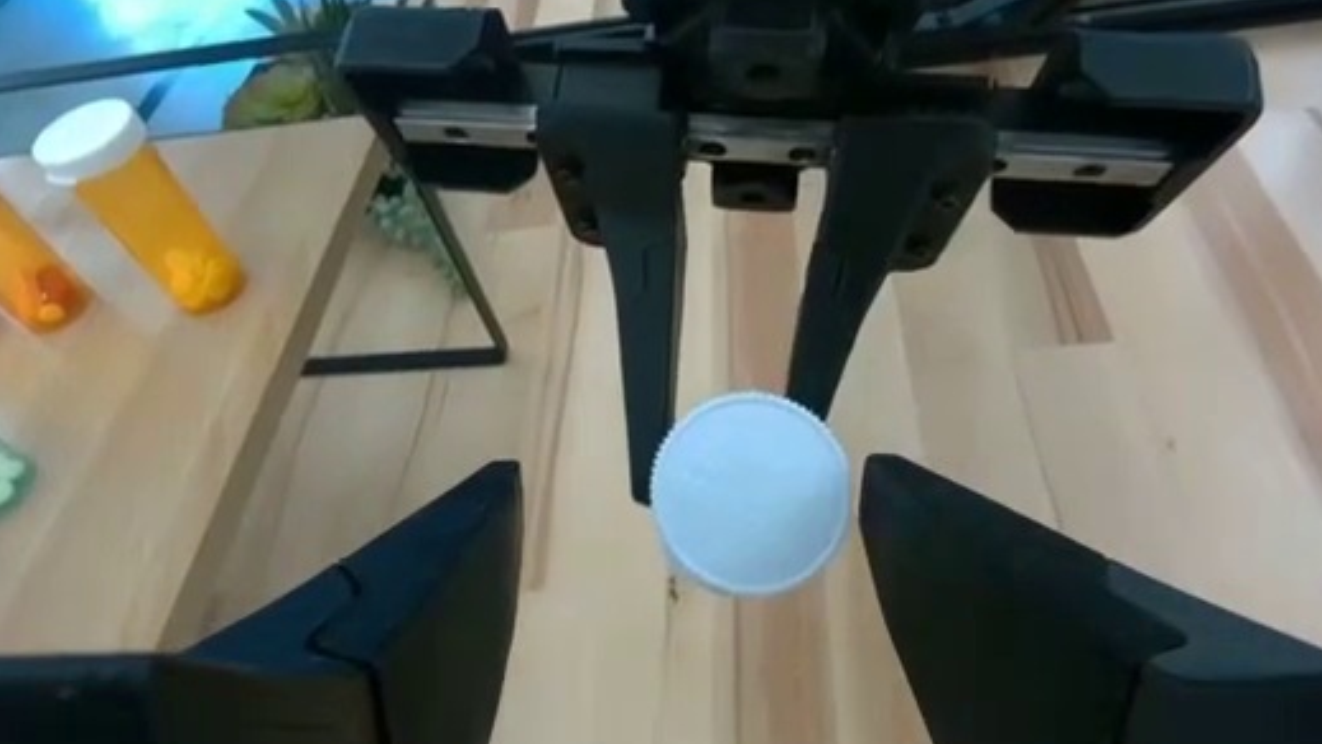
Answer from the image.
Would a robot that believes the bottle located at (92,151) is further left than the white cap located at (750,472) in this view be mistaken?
No.
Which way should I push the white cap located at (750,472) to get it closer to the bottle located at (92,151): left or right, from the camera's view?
Left.
